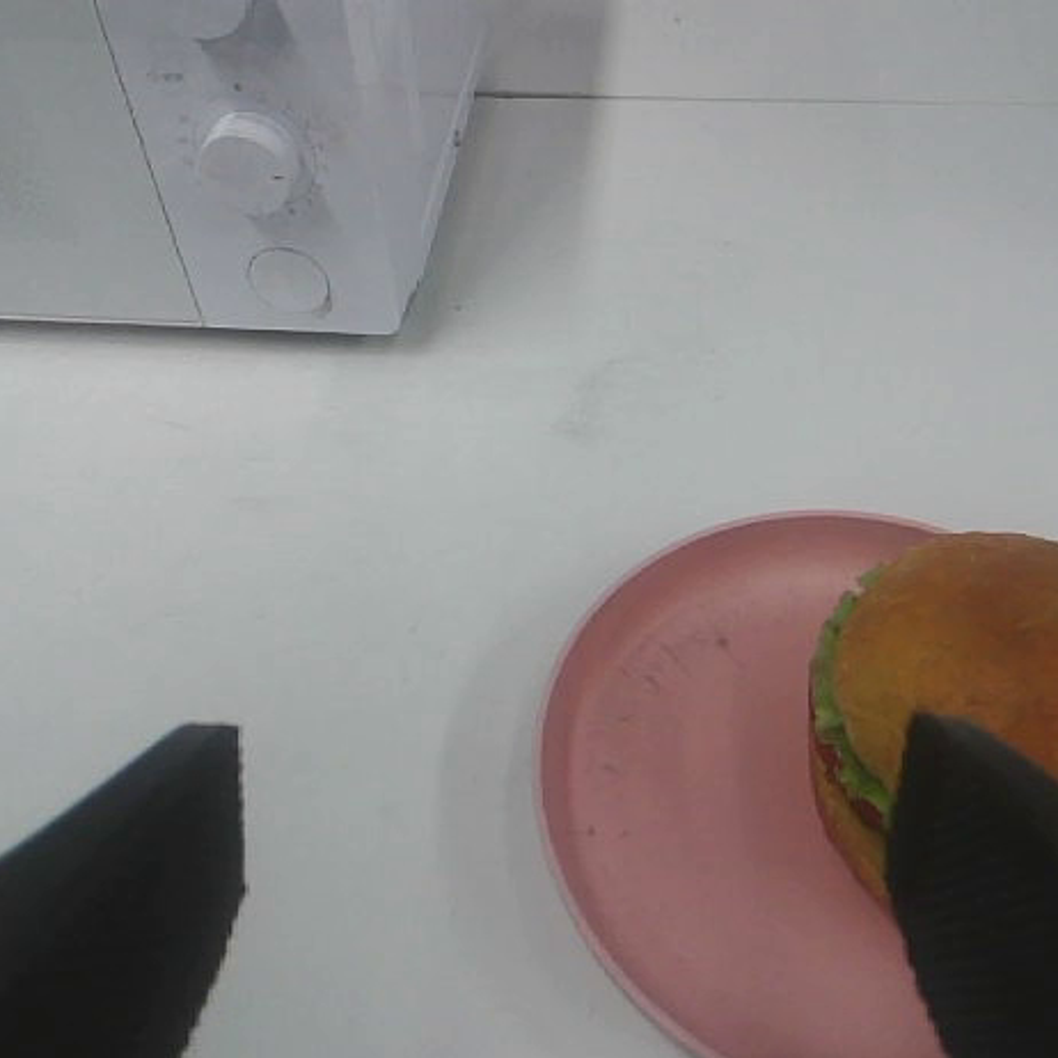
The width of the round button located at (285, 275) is 3.6 centimetres.
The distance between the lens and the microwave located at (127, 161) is 47.2 centimetres.
